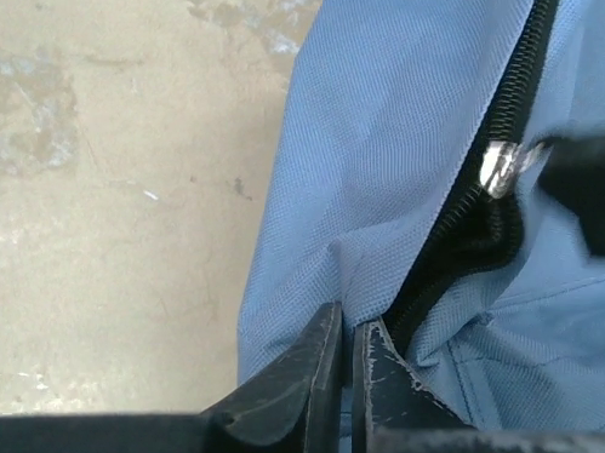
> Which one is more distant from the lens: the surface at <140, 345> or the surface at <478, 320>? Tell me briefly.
Farther: the surface at <140, 345>
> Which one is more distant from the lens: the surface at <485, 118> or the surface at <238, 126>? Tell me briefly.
Farther: the surface at <238, 126>
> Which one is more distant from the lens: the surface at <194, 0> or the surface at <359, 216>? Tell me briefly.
Farther: the surface at <194, 0>
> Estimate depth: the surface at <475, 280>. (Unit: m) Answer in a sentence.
It's about 0.14 m away.
